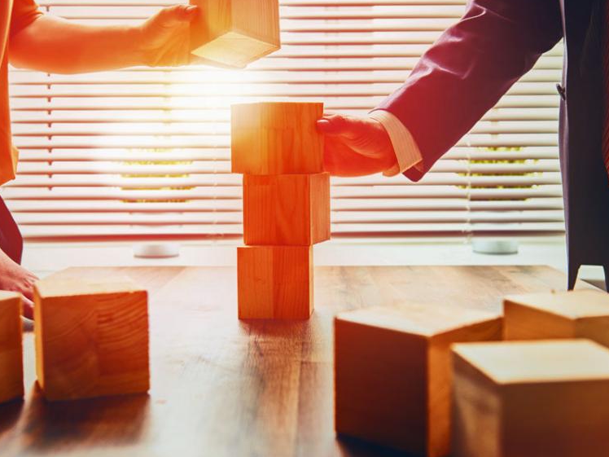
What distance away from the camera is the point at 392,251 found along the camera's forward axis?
217 centimetres

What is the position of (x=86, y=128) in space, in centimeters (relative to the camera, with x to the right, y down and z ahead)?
(-80, -37, 239)

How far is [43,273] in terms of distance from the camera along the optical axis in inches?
72.9

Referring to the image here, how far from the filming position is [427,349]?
24.8 inches

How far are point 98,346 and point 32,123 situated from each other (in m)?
1.79

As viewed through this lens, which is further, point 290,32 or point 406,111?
point 290,32

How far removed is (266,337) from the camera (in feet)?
3.62

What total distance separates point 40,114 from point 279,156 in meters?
1.49

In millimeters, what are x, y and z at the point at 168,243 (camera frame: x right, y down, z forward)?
(-446, 51, 2127)

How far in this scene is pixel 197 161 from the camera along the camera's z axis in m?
2.40

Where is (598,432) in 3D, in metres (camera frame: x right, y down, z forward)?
(0.22, 0.16, 0.50)

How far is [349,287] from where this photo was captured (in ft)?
4.99

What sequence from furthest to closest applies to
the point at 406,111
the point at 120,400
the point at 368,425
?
the point at 406,111, the point at 120,400, the point at 368,425

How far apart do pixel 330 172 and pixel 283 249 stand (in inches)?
12.0

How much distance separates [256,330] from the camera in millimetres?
1153

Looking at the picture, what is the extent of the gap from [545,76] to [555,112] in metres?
0.14

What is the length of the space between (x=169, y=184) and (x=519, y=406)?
6.59 feet

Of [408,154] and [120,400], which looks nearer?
[120,400]

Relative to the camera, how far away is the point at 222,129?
237 centimetres

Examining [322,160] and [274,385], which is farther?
[322,160]

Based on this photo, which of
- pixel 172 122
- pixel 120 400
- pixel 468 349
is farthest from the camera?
pixel 172 122

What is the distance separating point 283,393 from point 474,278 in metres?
0.92

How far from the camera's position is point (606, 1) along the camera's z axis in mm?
1215
